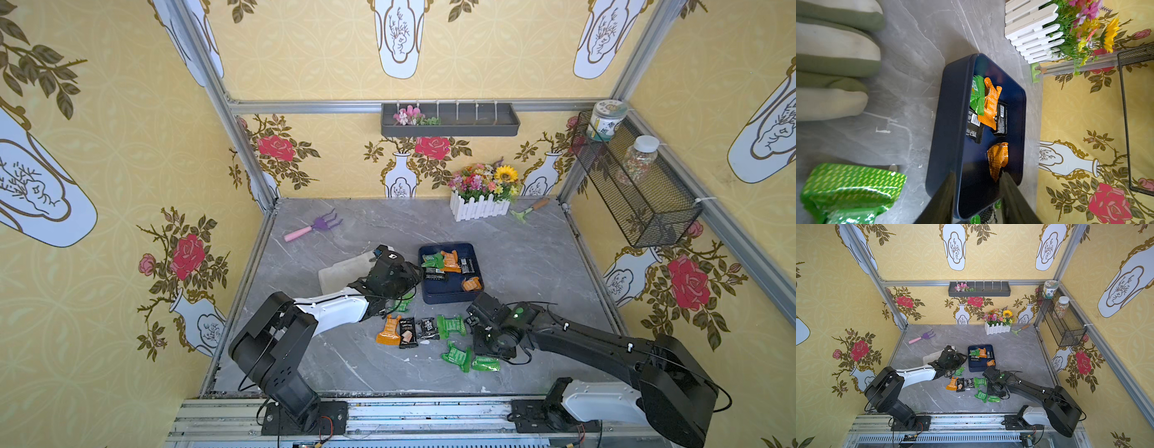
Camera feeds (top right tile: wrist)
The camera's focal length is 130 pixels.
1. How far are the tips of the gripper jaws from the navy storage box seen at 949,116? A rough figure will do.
Close to 8 cm.
